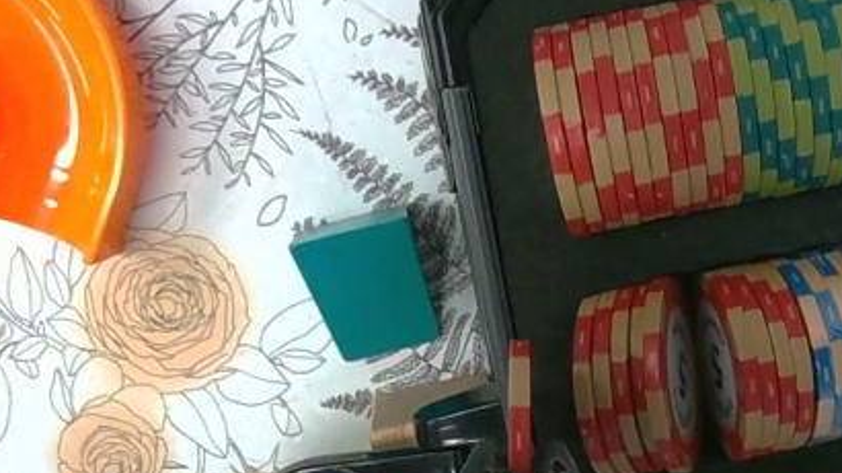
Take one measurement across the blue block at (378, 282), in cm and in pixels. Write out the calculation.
Real span ≈ 2.4 cm
Opposite edges: (316, 301), (420, 270)
Span in the image = √((420 - 316)² + (301 - 270)²) = 109 px
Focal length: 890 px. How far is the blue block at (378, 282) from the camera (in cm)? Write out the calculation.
Distance = focal length × real span / span in the image = 890 × 2.4 / 109 = 19.6 cm
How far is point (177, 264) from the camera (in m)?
0.215
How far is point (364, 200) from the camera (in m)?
0.217
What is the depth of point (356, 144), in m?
0.213
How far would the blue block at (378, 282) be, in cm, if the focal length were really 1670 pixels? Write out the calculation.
Distance = focal length × real span / span in the image = 1670 × 2.4 / 109 = 36.8 cm
